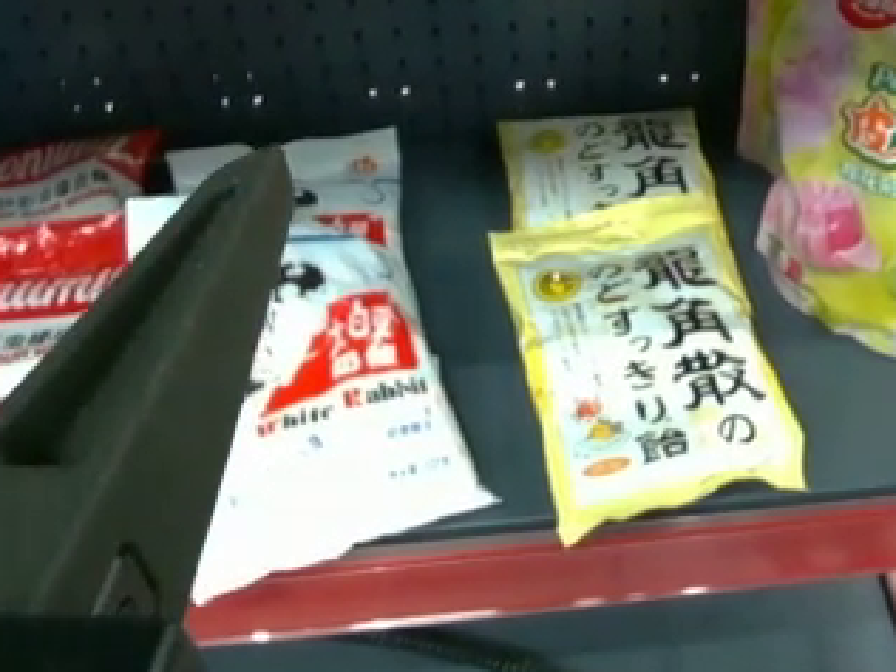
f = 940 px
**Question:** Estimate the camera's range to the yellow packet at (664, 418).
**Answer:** I'd estimate 45.6 cm.

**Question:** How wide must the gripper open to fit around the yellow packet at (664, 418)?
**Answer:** roughly 11.7 cm

